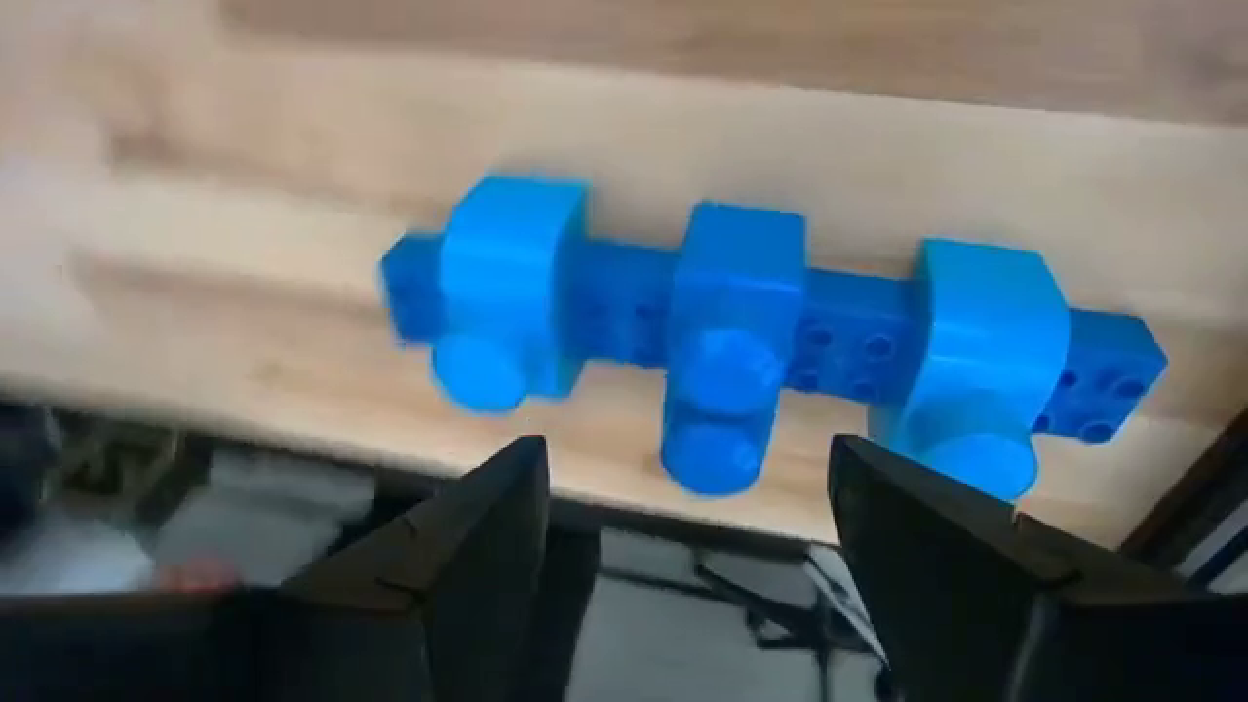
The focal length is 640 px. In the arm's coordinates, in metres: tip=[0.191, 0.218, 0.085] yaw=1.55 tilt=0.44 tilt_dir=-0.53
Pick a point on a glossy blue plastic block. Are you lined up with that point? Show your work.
Glossy blue plastic block: pixel (738, 281)
Going straight down, the gripper lands at: (722, 344)
Offset right in the picture ≈ 0.001 m
Offset up in the picture ≈ 0.008 m
Picture right, in the arm's axes = (cos(yaw), sin(yaw)) = (cos(1.55), sin(1.55)) = (0.021, 1.000)
Picture up, in the arm's axes = (-sin(yaw), cos(yaw)) = (-1.000, 0.021)
Move = offset right × picture right + offset up × picture up = 0.001 × (0.021, 1.000) + 0.008 × (-1.000, 0.021) = (-0.008, 0.001) m
New position = tip + move = (0.191, 0.218) + (-0.008, 0.001) = (0.183, 0.219) m
Length of the move = √((-0.008)² + 0.001²) = 0.008 m
Lined up (within 0.02 m)? 0.008 < 0.02, so yes
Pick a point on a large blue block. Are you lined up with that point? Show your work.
Large blue block: pixel (981, 373)
Going straight down, the gripper lands at: (722, 344)
Offset right in the picture ≈ 0.058 m
Offset up in the picture ≈ -0.014 m
Picture right, in the arm's axes = (cos(yaw), sin(yaw)) = (cos(1.55), sin(1.55)) = (0.021, 1.000)
Picture up, in the arm's axes = (-sin(yaw), cos(yaw)) = (-1.000, 0.021)
Move = offset right × picture right + offset up × picture up = 0.058 × (0.021, 1.000) + (-0.014) × (-1.000, 0.021) = (0.015, 0.058) m
New position = tip + move = (0.191, 0.218) + (0.015, 0.058) = (0.206, 0.276) m
Length of the move = √(0.015² + 0.058²) = 0.060 m
Lined up (within 0.02 m)? 0.060 ≥ 0.02, so no
